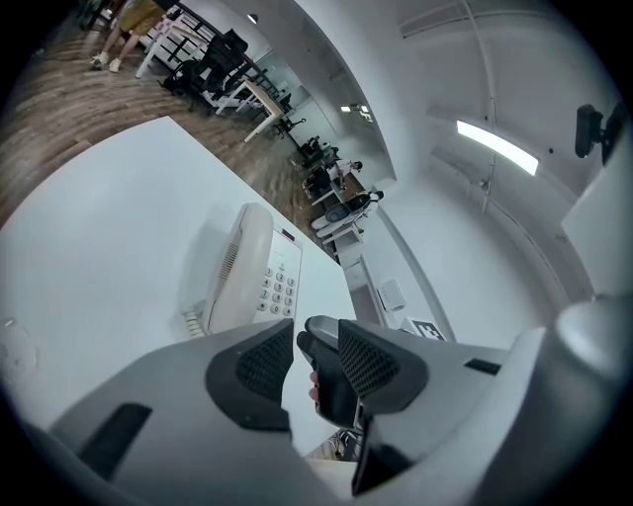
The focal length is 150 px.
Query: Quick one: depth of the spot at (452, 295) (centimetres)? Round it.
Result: Around 157 centimetres.
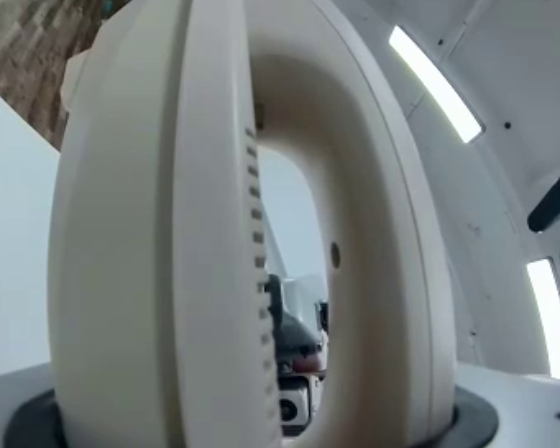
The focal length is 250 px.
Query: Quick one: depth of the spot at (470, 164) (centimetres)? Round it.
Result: Around 186 centimetres.
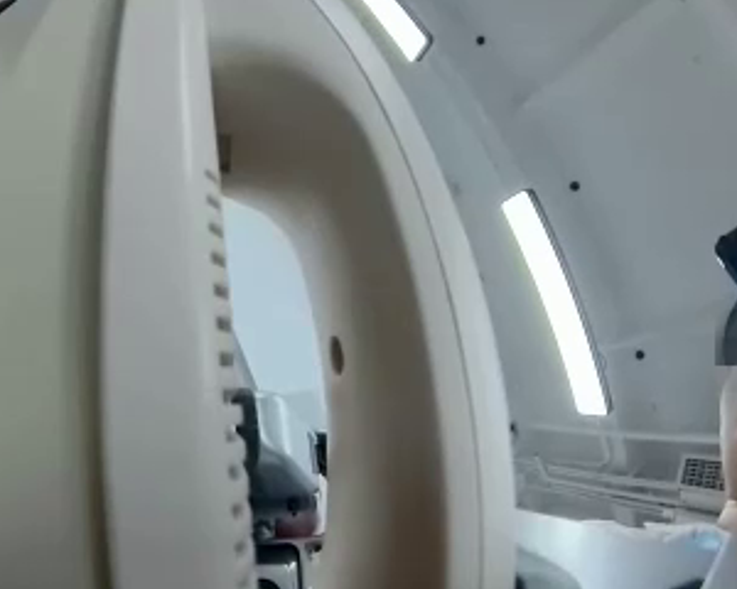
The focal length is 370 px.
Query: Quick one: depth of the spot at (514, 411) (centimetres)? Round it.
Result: Around 277 centimetres.
